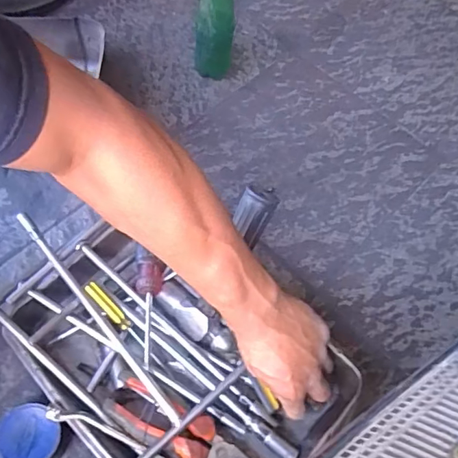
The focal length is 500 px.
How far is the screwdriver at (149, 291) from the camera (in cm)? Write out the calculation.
Opposite edges: (151, 253), (148, 370)
Actual size across the view ≈ 13.4 cm
Apparent size = sqrt((151 - 148)^2 + (370 - 253)^2) = 117 px
Depth = focal length * actual size / apparent size = 500 * 13.4 / 117 = 57.3 cm
